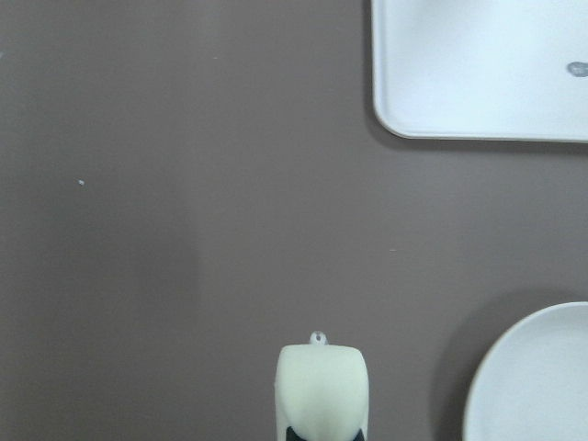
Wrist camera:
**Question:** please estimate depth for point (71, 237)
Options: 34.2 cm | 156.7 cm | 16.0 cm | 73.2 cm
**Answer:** 34.2 cm

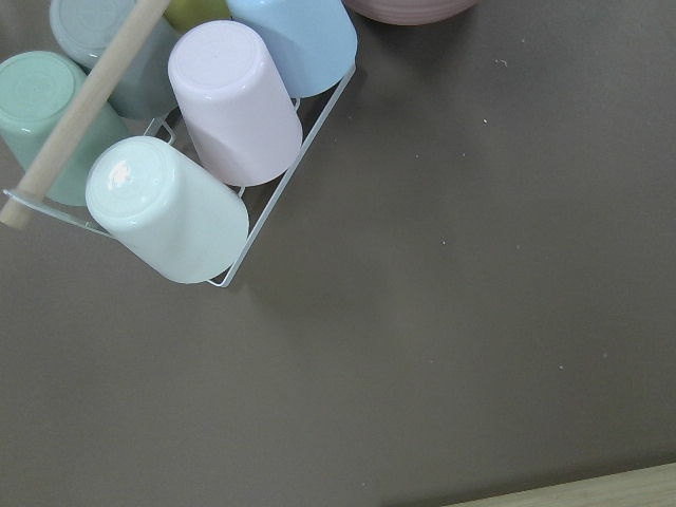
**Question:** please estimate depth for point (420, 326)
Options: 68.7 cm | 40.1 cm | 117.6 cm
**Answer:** 40.1 cm

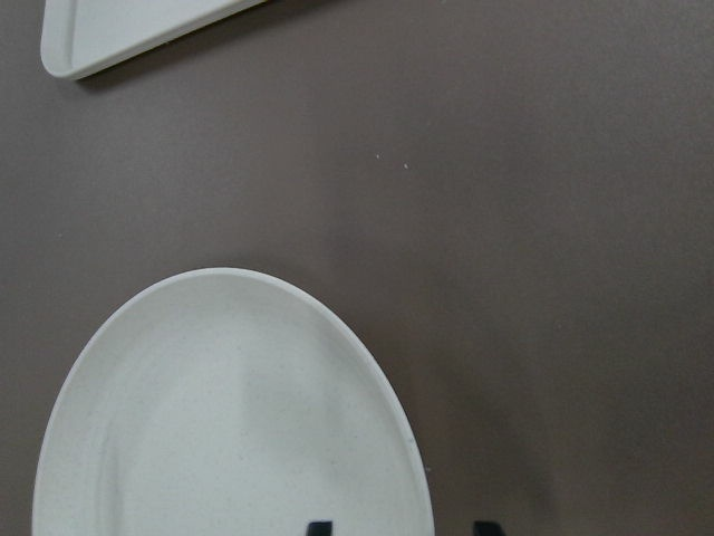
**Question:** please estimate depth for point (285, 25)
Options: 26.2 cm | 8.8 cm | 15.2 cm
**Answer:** 26.2 cm

